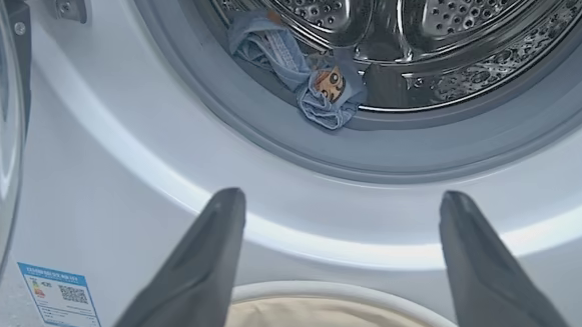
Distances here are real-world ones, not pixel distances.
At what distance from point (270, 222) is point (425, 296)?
151 millimetres

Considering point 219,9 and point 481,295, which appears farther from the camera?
point 219,9

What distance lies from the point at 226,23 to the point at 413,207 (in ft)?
0.682

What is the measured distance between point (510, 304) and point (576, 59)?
0.296 meters

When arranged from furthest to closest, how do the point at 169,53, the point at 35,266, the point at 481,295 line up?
the point at 35,266, the point at 169,53, the point at 481,295

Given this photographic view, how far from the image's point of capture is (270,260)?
1.411 feet

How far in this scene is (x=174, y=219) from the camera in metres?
0.421

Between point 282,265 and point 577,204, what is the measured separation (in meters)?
0.246

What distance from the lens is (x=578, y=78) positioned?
29.9 cm

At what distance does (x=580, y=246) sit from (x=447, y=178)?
118mm

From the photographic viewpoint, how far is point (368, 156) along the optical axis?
37.7 cm

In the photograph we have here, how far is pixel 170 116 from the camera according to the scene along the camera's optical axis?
380 mm

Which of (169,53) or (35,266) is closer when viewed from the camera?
(169,53)

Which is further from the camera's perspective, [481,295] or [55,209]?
[55,209]

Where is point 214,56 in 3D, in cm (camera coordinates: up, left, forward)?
(7.6, 5.3, 35.8)

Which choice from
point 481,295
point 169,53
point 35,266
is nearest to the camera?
point 481,295

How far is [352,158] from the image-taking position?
1.239 feet

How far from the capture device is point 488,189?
366 mm

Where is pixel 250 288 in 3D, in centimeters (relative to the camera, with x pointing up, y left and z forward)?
(-10.8, 3.3, 43.0)

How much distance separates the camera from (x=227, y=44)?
38.1 centimetres

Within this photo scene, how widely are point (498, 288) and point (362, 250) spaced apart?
351 millimetres

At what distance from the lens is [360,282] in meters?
0.430

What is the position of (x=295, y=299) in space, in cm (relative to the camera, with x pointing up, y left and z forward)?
(-12.0, -0.5, 43.5)
